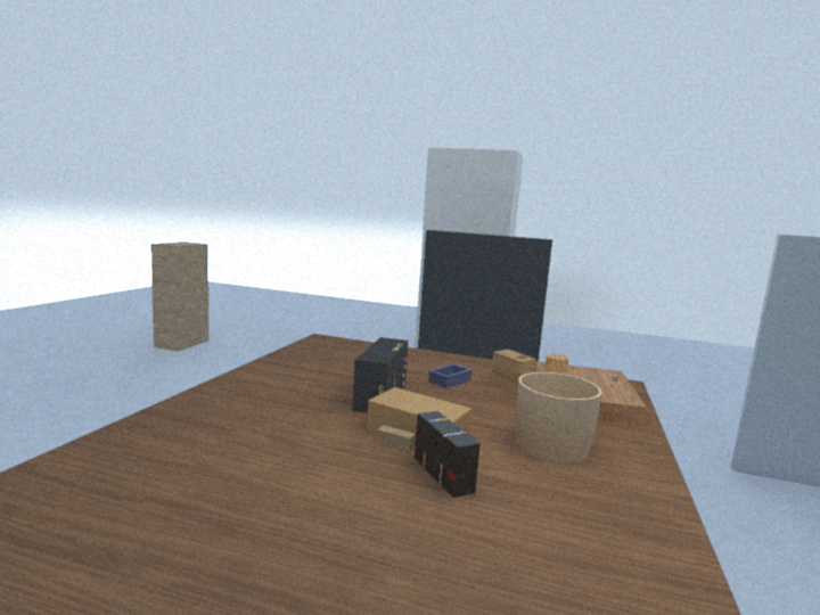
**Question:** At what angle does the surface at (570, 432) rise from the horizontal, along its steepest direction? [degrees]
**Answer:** 87

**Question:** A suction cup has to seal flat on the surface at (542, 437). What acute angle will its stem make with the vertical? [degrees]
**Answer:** 85

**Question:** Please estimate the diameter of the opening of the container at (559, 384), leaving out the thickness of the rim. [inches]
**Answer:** 4.2

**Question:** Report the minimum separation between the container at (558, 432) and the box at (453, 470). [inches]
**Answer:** 4.8

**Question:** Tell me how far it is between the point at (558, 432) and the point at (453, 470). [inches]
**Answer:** 7.0

